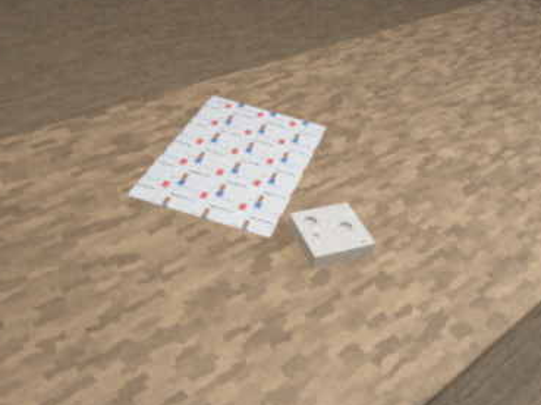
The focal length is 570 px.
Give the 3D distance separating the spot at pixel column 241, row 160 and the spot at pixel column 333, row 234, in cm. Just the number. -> 22.1
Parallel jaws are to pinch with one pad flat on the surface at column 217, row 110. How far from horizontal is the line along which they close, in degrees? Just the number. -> 90
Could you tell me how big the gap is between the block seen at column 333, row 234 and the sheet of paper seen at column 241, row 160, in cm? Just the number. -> 1.6
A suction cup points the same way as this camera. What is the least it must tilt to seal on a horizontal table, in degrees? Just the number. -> 49
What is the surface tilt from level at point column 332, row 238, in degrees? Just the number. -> 1
